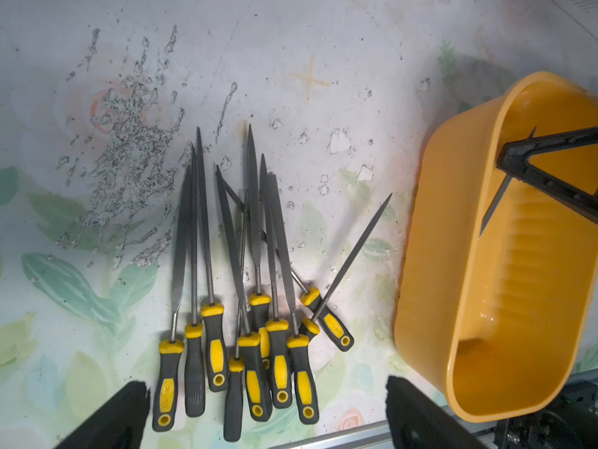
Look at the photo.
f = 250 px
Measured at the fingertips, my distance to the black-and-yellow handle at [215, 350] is 9.7 centimeters.
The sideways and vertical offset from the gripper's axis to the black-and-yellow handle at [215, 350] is 3.7 centimeters to the left and 6.2 centimeters down.
